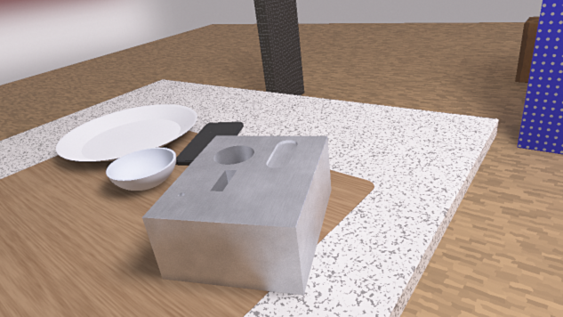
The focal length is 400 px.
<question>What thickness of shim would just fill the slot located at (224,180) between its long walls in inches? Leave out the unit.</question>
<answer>0.5</answer>
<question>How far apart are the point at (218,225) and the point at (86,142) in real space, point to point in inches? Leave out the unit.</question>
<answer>18.8</answer>
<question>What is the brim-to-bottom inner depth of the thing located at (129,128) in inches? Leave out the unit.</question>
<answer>0.7</answer>
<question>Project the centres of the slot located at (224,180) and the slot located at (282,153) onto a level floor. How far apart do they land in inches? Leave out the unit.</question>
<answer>2.8</answer>
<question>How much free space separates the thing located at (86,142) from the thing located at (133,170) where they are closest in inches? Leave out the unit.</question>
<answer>0.5</answer>
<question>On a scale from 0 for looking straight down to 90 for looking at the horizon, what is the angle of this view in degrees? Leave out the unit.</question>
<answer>63</answer>
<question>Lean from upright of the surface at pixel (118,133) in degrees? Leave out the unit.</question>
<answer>90</answer>
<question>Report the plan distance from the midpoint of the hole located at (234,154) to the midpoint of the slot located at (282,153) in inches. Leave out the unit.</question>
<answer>2.1</answer>
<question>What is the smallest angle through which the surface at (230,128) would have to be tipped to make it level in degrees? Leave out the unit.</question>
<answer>0</answer>
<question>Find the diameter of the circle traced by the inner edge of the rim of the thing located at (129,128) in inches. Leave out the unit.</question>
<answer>9.1</answer>
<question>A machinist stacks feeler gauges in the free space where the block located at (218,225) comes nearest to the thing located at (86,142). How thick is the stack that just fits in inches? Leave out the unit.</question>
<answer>5.9</answer>
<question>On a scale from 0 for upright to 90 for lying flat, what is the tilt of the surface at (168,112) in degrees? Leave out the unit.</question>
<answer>62</answer>
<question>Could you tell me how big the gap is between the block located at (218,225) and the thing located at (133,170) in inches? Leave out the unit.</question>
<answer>2.9</answer>
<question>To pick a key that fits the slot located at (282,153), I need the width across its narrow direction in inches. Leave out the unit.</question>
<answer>0.9</answer>
